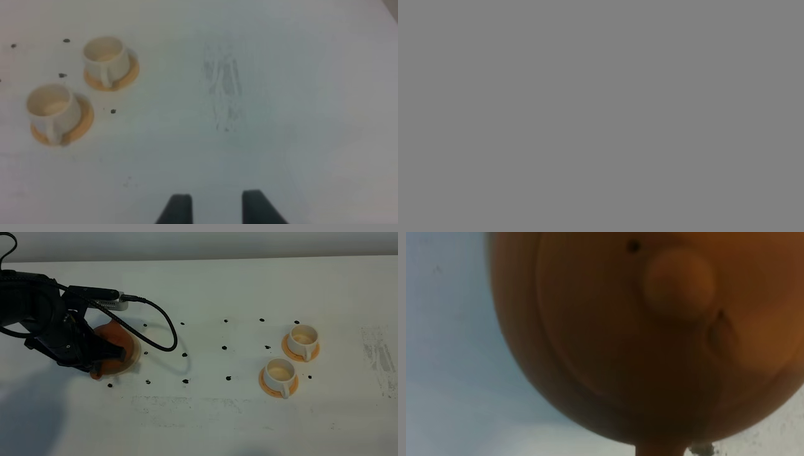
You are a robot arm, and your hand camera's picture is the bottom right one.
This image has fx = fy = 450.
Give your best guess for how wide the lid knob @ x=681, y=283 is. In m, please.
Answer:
0.015 m
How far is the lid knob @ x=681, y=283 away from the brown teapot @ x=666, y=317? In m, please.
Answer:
0.008 m
